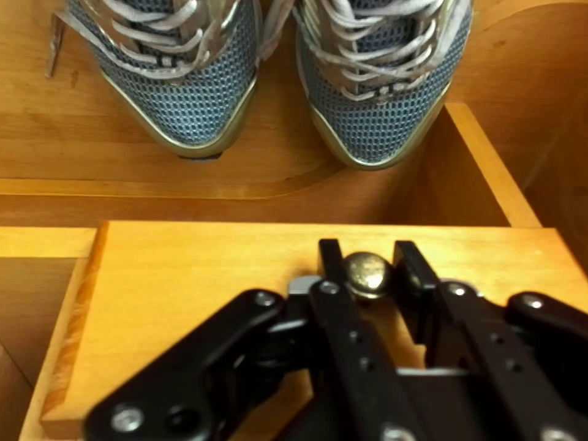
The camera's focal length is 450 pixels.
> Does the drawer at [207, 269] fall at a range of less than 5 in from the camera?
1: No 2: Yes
1
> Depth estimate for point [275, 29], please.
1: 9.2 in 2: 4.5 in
1
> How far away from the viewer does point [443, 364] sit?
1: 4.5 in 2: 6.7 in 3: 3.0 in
1
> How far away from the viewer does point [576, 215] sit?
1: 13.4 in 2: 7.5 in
1
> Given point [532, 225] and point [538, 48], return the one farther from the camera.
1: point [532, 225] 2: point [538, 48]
2
